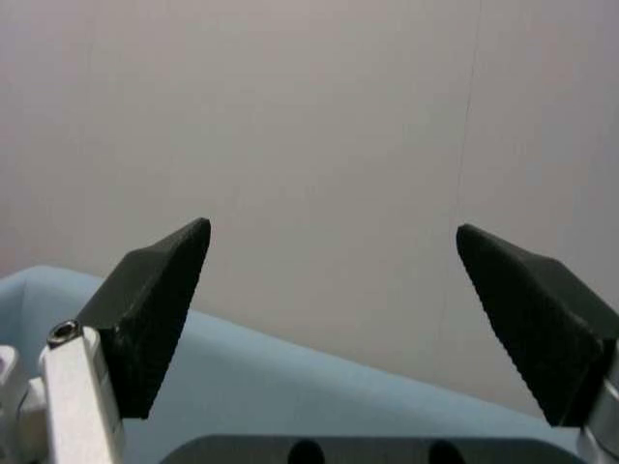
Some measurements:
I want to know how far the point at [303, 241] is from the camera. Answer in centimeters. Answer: 85.6 centimetres
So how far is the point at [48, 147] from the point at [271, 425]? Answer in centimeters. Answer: 99.4 centimetres
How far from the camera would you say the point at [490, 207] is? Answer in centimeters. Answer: 75.2 centimetres
